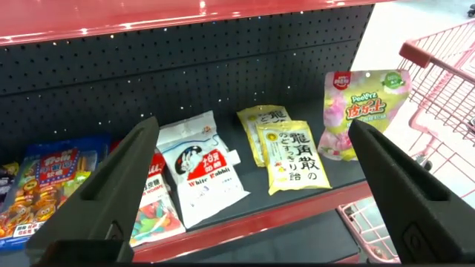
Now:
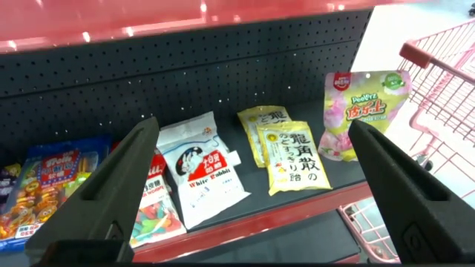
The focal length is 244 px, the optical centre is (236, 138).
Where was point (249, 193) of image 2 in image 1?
[248, 193]
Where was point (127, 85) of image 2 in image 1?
[126, 84]
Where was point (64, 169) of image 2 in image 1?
[63, 168]
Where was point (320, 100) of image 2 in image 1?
[320, 99]
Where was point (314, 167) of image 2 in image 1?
[314, 166]
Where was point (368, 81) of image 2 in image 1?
[368, 81]
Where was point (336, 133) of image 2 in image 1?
[336, 132]
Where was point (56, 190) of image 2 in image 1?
[54, 188]
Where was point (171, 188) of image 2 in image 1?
[171, 187]
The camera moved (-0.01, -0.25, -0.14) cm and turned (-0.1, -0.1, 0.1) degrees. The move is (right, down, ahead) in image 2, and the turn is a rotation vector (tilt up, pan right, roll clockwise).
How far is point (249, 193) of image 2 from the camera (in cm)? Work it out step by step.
In image 1: (248, 193)
Lens distortion: small
Without the rotation = (248, 193) rotated by (0.1, 0.1, -0.1) degrees = (249, 193)
Parallax in x = 249 - 249 = 0 px, too small to triangulate
Depth by eye ≈ 49.5 cm
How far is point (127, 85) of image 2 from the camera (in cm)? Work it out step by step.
In image 1: (126, 84)
Lens distortion: small
Without the rotation = (126, 84) rotated by (0.1, 0.1, -0.1) degrees = (126, 84)
Parallax in x = 126 - 127 = -1 px, too small to triangulate
Depth by eye ≈ 51.9 cm
